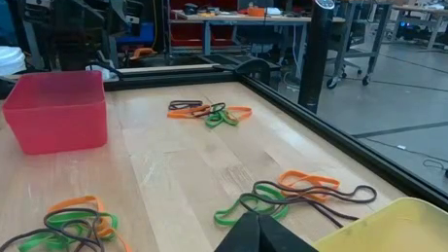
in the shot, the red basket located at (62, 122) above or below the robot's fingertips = above
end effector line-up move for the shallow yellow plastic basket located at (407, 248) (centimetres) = right 14.5; down 10.2
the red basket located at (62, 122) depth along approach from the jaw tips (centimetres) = 31.8
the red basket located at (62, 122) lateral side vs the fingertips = left
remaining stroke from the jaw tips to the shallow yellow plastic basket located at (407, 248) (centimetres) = 13.7
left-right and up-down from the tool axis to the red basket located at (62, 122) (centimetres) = left 23.1; down 2.9
